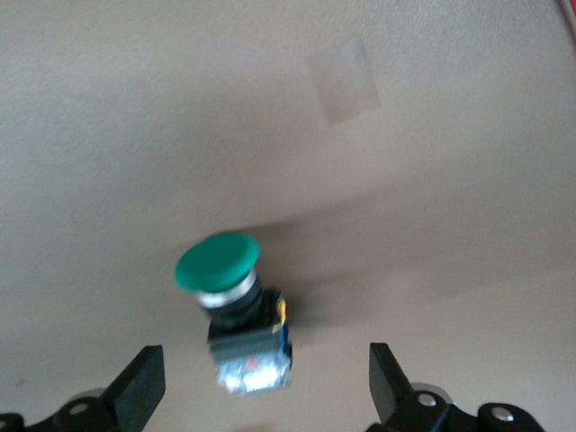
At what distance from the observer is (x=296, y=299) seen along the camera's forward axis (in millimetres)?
189

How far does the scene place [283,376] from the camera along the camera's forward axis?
17.5 cm

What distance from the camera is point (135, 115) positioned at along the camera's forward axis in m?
0.148

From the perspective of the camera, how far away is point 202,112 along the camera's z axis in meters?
0.148

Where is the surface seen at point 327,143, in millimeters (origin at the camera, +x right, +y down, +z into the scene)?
(16, -34, 154)

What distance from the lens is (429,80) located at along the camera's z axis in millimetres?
143

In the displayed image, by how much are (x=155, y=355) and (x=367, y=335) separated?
115mm

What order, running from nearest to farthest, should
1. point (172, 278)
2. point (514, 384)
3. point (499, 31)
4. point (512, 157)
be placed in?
point (499, 31), point (512, 157), point (172, 278), point (514, 384)

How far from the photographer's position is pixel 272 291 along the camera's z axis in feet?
0.604

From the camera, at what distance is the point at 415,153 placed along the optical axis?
0.156 meters

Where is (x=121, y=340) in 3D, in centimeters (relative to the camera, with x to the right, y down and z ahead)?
(-9.7, 6.9, 19.9)

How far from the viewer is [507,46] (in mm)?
138

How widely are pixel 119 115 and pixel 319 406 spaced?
0.202 meters

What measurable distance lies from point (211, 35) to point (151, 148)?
0.054 meters

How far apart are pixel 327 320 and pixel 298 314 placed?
0.017 meters

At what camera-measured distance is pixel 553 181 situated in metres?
0.162

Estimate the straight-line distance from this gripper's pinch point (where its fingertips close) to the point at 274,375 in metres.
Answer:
0.018

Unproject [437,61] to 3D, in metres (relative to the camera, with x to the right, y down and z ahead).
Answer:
(0.060, -0.064, 0.140)

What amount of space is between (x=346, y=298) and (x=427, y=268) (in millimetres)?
45

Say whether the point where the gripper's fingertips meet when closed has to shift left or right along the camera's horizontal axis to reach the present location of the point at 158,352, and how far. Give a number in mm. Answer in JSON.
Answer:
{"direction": "left", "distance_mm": 47}

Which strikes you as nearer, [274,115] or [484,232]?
[274,115]

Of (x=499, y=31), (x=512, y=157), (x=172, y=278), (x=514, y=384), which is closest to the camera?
(x=499, y=31)

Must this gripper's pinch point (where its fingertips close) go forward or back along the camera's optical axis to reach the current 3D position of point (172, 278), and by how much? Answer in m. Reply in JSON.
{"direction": "forward", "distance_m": 0.020}

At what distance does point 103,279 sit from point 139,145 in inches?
3.05

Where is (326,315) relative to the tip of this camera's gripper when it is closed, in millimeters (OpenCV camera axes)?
(30, -9, 29)

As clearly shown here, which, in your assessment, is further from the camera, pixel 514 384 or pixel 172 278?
pixel 514 384
